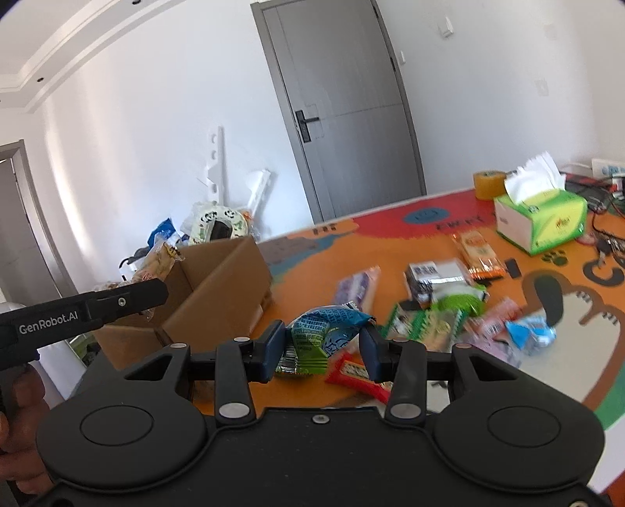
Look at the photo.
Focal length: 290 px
<question>How far does the camera sit from point (189,125)? [centimetres] A rough figure will do. Spell it out.</question>
<answer>one hundred seventy-three centimetres</answer>
<question>dist the counter at (391,238) to the blue packet at (331,324)? [centimetres] A rough figure will do. Spell it out.</question>
<answer>thirty-nine centimetres</answer>
<question>Report the point-to-point distance between point (311,352) and point (499,264). [centimetres] A rough figure will do. Spell it out.</question>
<answer>twenty-nine centimetres</answer>
<question>What depth would a depth sensor at the camera report for the counter at (391,238)? [centimetres] A rough figure will do. Spell it out.</question>
<answer>forty-nine centimetres</answer>
<question>What's the camera depth reading for the blue packet at (331,324)? [centimetres] A rough figure will do. Spell it out.</question>
<answer>twelve centimetres</answer>
